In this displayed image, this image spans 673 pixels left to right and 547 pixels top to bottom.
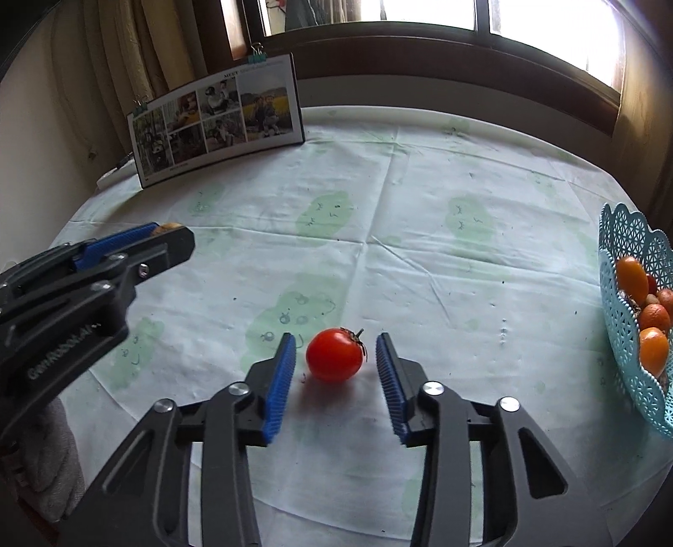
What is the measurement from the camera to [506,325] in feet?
0.424

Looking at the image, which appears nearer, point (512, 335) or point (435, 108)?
point (512, 335)

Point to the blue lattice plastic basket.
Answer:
[615,320]

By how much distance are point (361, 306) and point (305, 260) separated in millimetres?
55

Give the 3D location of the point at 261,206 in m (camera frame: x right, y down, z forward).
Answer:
(-0.069, -0.066, 0.234)

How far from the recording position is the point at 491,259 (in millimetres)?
163

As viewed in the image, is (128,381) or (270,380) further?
(128,381)

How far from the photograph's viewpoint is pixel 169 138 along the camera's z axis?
0.302 m

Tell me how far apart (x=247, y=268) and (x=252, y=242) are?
2.8 centimetres

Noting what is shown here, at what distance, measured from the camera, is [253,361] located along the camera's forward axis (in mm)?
137

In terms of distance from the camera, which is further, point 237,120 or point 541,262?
point 237,120

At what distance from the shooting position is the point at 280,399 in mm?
83

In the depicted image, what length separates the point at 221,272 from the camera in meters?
0.184

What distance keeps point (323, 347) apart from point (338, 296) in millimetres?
48

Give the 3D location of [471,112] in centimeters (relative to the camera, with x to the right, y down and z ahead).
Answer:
(35.7, -42.4, 50.2)

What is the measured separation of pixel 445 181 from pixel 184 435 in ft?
0.907

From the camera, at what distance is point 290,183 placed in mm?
255

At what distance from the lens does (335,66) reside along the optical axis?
1.706 ft
